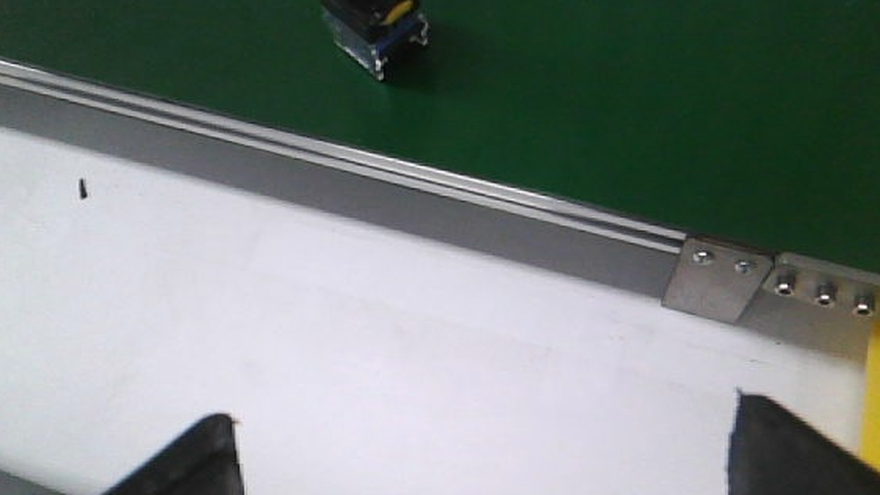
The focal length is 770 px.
Please estimate the fingertips' distance from the green conveyor belt located at (775, 105). No need to be exact.

About 250 millimeters

